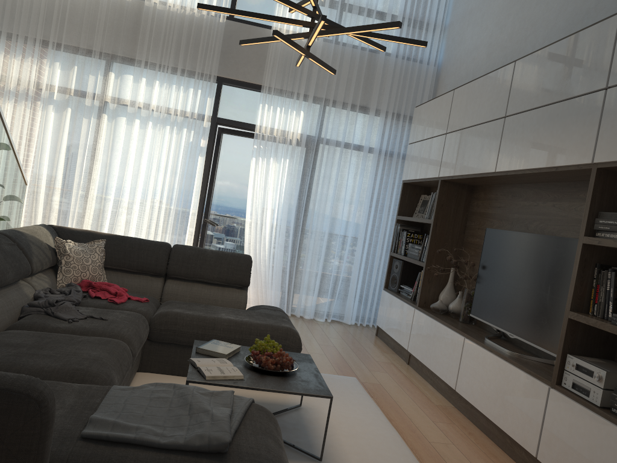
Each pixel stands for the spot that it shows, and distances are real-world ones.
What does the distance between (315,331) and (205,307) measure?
1.95 metres

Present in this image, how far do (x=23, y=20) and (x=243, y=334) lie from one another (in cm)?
410

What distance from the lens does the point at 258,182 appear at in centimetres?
582

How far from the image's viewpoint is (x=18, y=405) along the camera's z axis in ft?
4.37

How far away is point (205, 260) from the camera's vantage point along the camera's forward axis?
419 centimetres

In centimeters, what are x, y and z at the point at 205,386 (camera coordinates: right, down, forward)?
(-64, 97, 335)

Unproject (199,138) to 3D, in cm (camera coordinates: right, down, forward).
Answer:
(-118, -100, 580)

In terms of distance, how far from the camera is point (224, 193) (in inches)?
244

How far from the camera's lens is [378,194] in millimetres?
6132

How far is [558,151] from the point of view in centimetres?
306

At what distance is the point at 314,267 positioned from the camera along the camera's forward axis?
5927mm

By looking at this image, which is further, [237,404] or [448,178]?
[448,178]

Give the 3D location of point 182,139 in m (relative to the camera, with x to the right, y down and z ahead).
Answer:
(-1.37, -0.99, 5.78)

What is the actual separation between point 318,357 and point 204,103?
3010 mm

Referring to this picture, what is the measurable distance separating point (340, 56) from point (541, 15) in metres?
2.34

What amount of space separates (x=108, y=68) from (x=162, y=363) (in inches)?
136

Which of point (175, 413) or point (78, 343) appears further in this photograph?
point (78, 343)

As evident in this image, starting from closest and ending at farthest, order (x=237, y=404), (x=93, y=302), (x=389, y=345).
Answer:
(x=237, y=404) < (x=93, y=302) < (x=389, y=345)

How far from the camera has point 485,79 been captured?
4.12m

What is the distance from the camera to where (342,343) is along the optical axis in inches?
203

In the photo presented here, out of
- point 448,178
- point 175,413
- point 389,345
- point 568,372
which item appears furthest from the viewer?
point 389,345

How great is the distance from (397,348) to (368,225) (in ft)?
4.99
